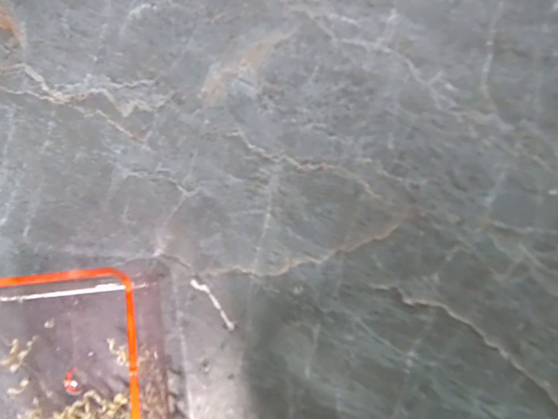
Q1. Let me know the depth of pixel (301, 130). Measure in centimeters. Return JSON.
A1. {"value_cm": 12.3}

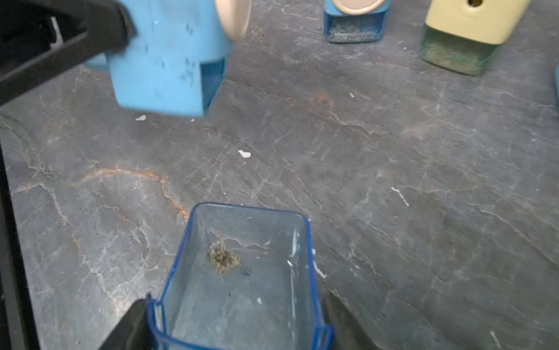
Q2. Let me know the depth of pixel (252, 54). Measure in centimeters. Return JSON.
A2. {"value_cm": 29.5}

